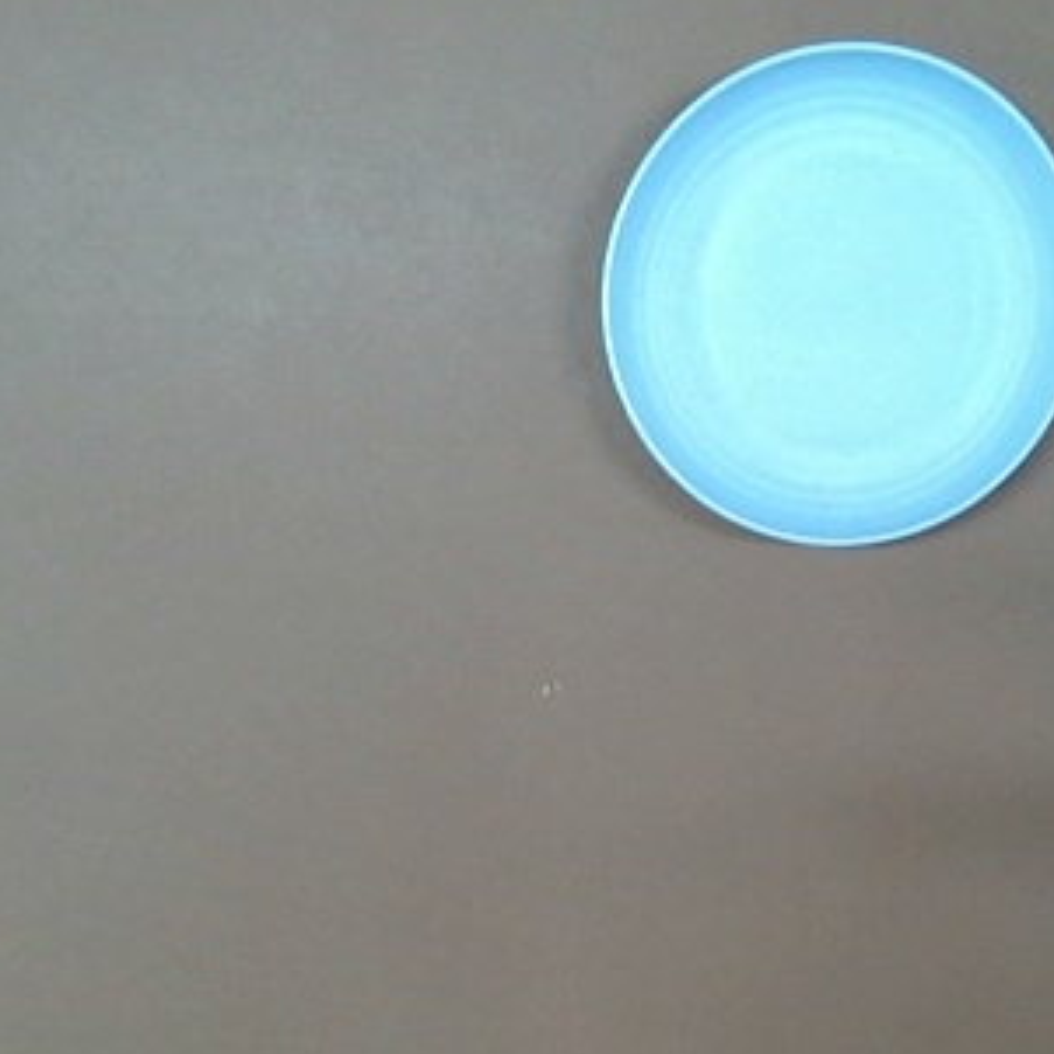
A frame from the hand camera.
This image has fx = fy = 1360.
Prompt: teleop here, will the blue plate fit between the pads at 30cm open? Answer yes or no.
Response: yes

Prompt: How far away from the viewer does the blue plate sit, in cm?
Response: 57.0cm

